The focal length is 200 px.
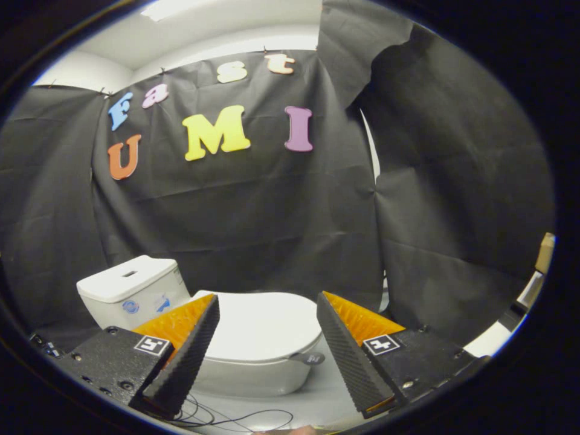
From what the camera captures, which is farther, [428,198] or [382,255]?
[382,255]

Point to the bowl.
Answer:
[247,377]

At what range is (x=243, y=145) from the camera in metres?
0.996

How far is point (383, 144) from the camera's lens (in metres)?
0.796

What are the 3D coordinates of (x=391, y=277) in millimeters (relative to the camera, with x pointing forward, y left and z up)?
(883, -544, -357)

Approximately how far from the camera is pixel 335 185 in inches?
40.89

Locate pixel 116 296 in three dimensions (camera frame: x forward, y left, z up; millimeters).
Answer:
(293, 426, -228)

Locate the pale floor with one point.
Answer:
(328, 396)

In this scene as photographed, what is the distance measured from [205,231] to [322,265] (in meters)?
0.743

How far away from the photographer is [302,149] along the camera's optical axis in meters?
1.009

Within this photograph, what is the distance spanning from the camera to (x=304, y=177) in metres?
1.071

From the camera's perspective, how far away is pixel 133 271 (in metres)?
0.490

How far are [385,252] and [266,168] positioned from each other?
829 mm

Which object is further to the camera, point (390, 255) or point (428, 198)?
point (390, 255)

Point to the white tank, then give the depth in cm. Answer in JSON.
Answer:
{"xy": [129, 290], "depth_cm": 34.3}

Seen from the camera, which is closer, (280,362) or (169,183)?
(280,362)

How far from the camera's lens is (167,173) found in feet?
3.282

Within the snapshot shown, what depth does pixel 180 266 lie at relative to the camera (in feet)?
3.682

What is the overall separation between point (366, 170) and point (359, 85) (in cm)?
52.4

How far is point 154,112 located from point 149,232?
1005 mm
